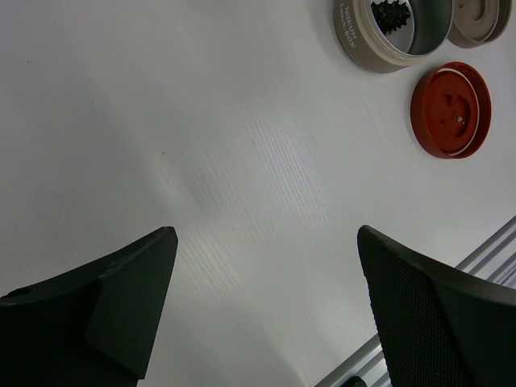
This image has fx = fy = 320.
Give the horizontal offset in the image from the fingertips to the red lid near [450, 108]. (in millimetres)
right by 234
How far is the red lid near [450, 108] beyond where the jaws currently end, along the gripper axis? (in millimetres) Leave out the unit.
257
